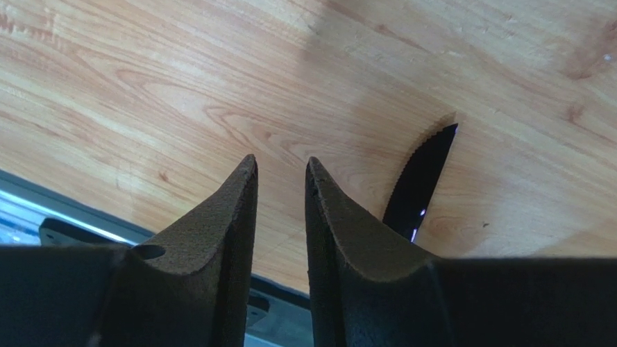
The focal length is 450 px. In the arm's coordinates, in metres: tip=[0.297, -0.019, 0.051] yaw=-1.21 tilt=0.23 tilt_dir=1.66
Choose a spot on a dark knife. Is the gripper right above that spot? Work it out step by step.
Dark knife: at (417, 182)
Where the gripper would land: (306, 78)
Gap right in the picture ≈ 0.055 m
Gap up in the picture ≈ -0.055 m
Picture right, in the arm's axes = (cos(yaw), sin(yaw)) = (cos(-1.21), sin(-1.21)) = (0.353, -0.936)
Picture up, in the arm's axes = (-sin(yaw), cos(yaw)) = (0.936, 0.353)
Move = gap right · picture right + gap up · picture up = 0.055 · (0.353, -0.936) + (-0.055) · (0.936, 0.353) = (-0.032, -0.071) m
Goal = tip + move = (0.297, -0.019) + (-0.032, -0.071) = (0.265, -0.090) m
Length of the move = √((-0.032)² + (-0.071)²) = 0.078 m
Lined up (within 0.02 m)? 0.078 ≥ 0.02, so no
